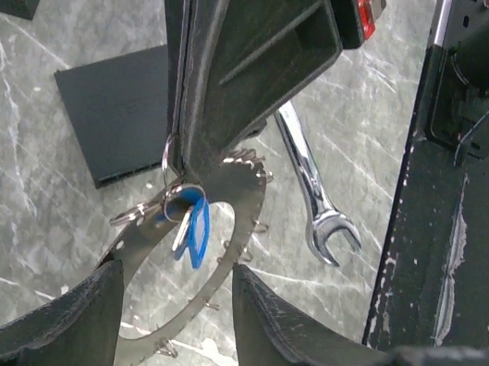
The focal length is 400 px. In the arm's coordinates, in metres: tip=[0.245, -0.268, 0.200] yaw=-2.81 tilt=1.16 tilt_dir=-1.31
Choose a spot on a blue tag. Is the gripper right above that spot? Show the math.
Blue tag: pixel (199, 221)
Spot straight below the gripper: (151, 304)
Gap right in the picture ≈ 0.010 m
Gap up in the picture ≈ 0.023 m
Picture right, in the arm's axes = (cos(yaw), sin(yaw)) = (cos(-2.81), sin(-2.81)) = (-0.946, -0.326)
Picture up, in the arm's axes = (-sin(yaw), cos(yaw)) = (0.326, -0.946)
Move = gap right × picture right + gap up × picture up = 0.010 × (-0.946, -0.326) + 0.023 × (0.326, -0.946) = (-0.002, -0.025) m
New position = tip + move = (0.245, -0.268) + (-0.002, -0.025) = (0.243, -0.293) m
Distance to move = √((-0.002)² + (-0.025)²) = 0.025 m
Lined up (within 0.02 m)? 0.025 ≥ 0.02, so no
